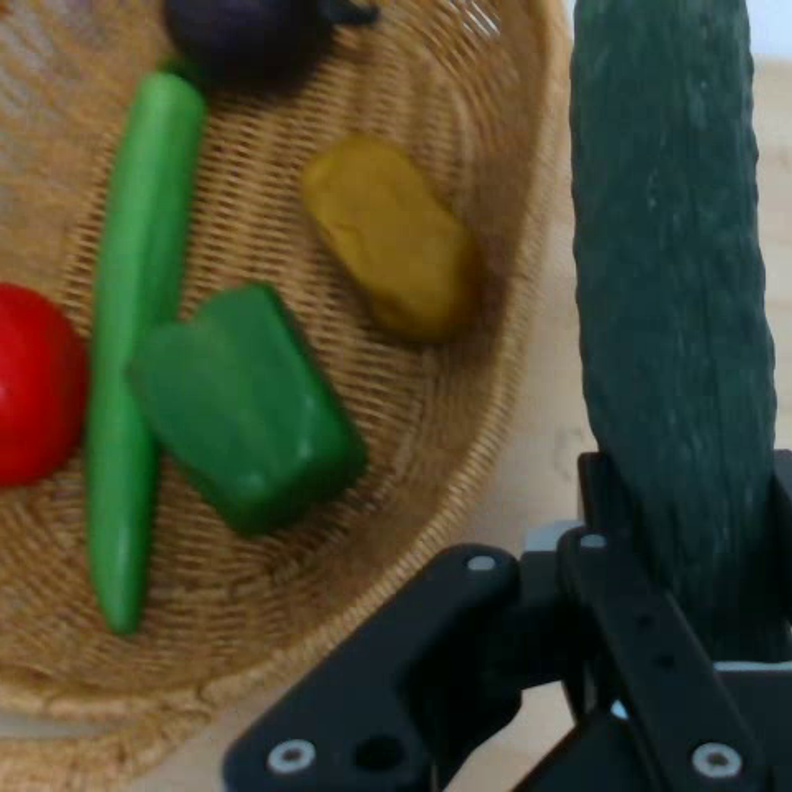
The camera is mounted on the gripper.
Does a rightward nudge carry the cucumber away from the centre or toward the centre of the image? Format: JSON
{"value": "away from the centre"}
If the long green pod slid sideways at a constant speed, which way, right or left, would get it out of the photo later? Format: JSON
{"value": "right"}
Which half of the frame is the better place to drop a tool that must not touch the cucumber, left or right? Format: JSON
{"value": "left"}
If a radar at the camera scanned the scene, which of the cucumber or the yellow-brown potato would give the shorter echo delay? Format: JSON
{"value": "the cucumber"}
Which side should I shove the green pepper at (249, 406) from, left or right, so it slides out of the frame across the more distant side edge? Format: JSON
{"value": "left"}
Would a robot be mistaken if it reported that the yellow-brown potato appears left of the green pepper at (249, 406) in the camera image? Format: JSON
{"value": "yes"}
